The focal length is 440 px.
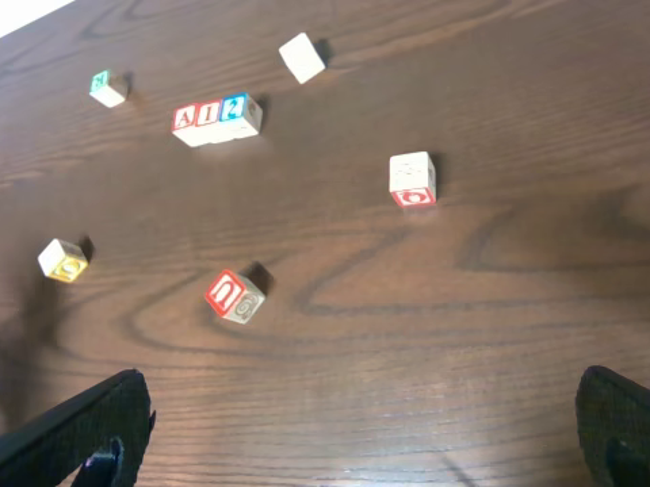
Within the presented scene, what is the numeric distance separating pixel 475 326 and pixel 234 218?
243 millimetres

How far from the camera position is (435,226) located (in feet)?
1.096

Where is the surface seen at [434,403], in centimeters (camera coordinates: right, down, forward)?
(7.4, 10.9, 29.3)

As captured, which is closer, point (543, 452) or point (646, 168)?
point (543, 452)

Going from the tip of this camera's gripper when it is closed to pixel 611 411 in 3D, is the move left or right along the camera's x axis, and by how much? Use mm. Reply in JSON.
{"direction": "right", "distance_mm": 47}

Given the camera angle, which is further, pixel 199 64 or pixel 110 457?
pixel 199 64

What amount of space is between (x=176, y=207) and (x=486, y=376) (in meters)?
0.340

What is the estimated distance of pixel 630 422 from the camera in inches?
2.84

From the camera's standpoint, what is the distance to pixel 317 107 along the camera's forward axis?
429mm

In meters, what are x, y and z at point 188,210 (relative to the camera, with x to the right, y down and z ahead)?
(-0.137, -0.034, 0.455)

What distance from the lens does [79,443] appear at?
7.7 centimetres

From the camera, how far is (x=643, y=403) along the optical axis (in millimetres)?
71

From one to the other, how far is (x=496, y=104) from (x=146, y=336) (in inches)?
14.67

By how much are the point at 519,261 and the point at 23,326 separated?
517 millimetres

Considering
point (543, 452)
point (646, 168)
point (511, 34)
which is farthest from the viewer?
point (511, 34)

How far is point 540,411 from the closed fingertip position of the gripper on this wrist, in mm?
222

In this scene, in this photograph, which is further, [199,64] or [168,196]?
[199,64]

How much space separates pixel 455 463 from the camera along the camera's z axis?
27.5cm

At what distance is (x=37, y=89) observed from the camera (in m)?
0.681

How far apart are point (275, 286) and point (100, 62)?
1.527ft

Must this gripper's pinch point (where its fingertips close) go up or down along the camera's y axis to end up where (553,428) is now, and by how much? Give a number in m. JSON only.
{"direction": "down", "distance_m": 0.078}

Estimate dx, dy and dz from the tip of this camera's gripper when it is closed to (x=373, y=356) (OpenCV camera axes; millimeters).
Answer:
(29, 49, 227)

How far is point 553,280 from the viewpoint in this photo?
285 millimetres

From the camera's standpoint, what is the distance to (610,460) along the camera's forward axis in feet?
0.256

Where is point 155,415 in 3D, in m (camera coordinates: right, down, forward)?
(-0.146, 0.149, 0.389)

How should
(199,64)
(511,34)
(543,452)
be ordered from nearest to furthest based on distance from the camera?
1. (543,452)
2. (511,34)
3. (199,64)

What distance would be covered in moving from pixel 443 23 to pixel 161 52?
367mm
